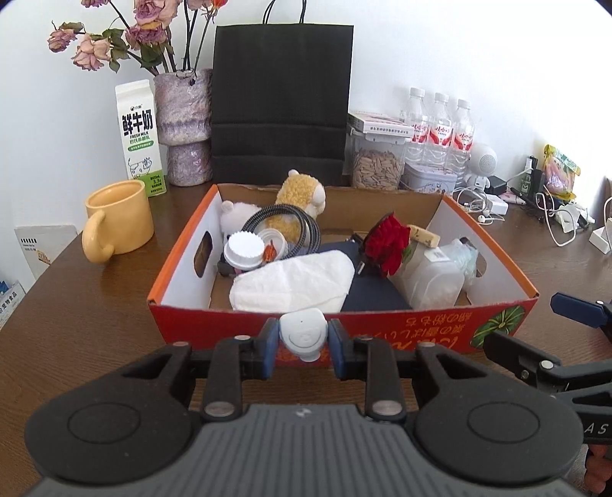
Quick check: width of the red fabric rose at pixel column 387, row 240, in inches? Digits only.

1.8

Tell me the distance from the camera to the white cloth at pixel column 313, row 280. Measure in inches. Digits only.

9.9

What is the distance between the camera and the red cardboard box at pixel column 187, row 297, in inches? Digits only.

9.0

Estimate how far from the lens the milk carton at pixel column 134, row 97 is. Measure in inches. Digits only.

15.4

So how far away from us is the red fabric rose at pixel column 387, row 240 in this picture, in inches? Digits only.

9.7

